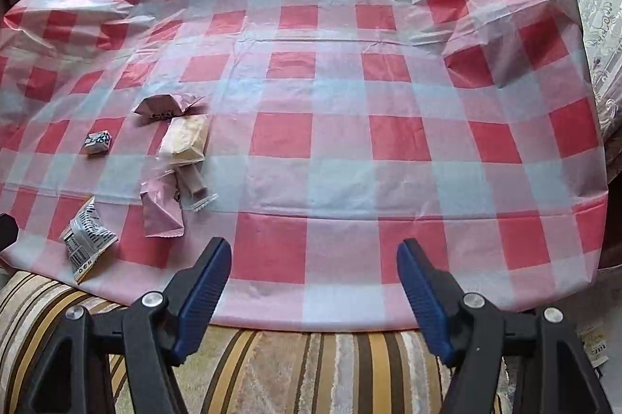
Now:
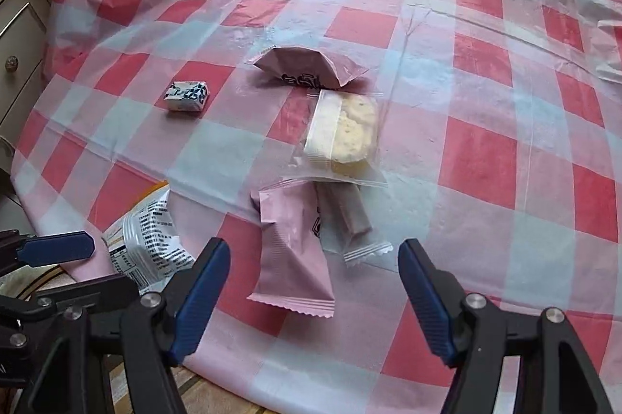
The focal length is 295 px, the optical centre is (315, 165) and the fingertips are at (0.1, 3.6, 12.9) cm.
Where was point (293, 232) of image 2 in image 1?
[158, 196]
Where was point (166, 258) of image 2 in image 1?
[97, 234]
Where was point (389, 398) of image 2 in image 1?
[240, 295]
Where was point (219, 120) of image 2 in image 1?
[119, 152]
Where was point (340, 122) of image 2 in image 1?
[180, 133]
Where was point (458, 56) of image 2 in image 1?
[271, 69]
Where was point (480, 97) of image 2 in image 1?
[283, 93]
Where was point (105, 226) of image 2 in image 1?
[59, 235]
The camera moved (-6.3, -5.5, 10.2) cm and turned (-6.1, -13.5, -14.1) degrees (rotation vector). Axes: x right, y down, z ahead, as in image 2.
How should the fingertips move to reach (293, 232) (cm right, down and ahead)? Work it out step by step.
Same point in image 1: (158, 196)
Lens distortion: noticeable, but triangulation still works here
Corrected for the turn = (158, 196) rotated by (6.1, 13.5, 14.1) degrees = (239, 136)
Parallax in y = 136 - 232 = -96 px
Pixels from centre = 136 - 165 = -29 px
Depth = (focal length * move down - pixels from centre * move ahead) / parallax = (295 * (-5.5) - (-29) * 10.2) / (-96) = (-1622.5 - (-295.8)) / (-96) = -1326.7 / (-96) = 13.8 cm
Right of the camera = (x - centre x) * depth / focal length = (293 - 315) * 13.8 / 295 = -1.0 cm
Down from the camera = (y - centre y) * depth / focal length = (232 - 165) * 13.8 / 295 = 3.1 cm
From the fingertips = (right, down, depth) - fingertips = (-1.0, 3.1, 13.8) - (0.1, 3.6, 12.9) = (-1.1, -0.5, 0.9) cm
Between the fingers? maybe
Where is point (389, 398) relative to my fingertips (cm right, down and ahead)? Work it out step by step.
Same point in image 1: (240, 295)
Lens distortion: too large to triangulate
Depth: about 10.9 cm
Right of the camera: about 3.7 cm
Down from the camera: about 11.6 cm
From the fingertips = (right, down, depth) - fingertips = (3.7, 11.6, 10.9) - (0.1, 3.6, 12.9) = (3.6, 8.0, -2.0) cm
Between the fingers? no
